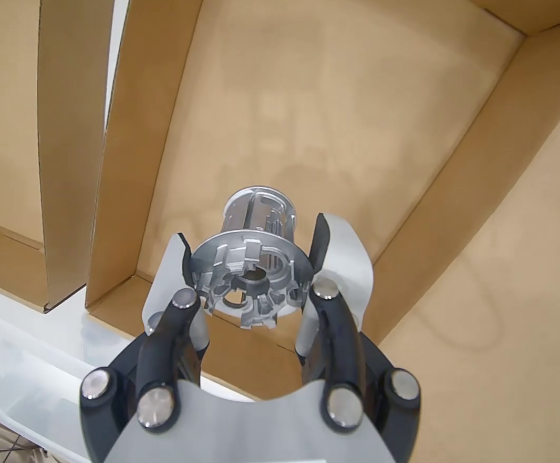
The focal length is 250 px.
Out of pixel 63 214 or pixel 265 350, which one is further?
pixel 265 350

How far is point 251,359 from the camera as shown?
0.779 feet

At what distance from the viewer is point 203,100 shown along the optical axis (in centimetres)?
18.5

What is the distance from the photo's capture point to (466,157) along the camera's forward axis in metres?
0.170

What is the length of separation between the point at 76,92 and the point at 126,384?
0.191m

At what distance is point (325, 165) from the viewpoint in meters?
0.193

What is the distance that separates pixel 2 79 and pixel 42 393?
366 mm

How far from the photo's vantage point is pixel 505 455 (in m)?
0.167

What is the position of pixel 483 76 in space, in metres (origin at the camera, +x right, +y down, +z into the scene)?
(0.130, -0.098, 0.155)

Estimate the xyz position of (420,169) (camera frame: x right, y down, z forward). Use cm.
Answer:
(10.1, -4.4, 18.5)

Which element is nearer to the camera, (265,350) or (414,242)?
(414,242)

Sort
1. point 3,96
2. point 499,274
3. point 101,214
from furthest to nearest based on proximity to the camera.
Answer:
point 3,96 > point 101,214 > point 499,274

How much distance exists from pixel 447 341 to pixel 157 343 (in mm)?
165

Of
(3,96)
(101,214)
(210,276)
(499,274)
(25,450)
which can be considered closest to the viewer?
(210,276)

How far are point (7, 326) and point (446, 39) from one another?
1.264ft

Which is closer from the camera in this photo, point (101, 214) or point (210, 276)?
point (210, 276)

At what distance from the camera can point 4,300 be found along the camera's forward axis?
0.647 ft

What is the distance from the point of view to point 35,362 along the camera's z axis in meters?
0.299

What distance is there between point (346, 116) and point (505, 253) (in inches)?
4.89

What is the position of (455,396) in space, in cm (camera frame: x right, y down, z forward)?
(11.3, 10.7, 16.8)

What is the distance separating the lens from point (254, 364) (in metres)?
0.234

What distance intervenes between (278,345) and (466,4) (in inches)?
12.05

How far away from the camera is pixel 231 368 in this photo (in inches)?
8.72
